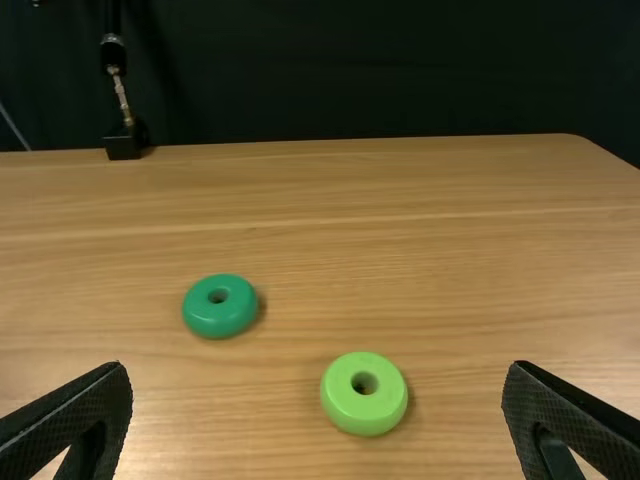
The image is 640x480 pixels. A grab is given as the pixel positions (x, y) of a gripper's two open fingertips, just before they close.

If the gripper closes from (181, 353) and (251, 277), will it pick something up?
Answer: Yes

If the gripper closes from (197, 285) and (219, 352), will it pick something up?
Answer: Yes

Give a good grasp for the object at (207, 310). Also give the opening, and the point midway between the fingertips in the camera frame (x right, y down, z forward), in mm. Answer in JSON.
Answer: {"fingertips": [[170, 325], [270, 300]], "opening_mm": 79, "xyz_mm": [-72, 56, 307]}

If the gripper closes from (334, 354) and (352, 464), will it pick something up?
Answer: Yes

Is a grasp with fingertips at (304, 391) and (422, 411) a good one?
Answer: Yes

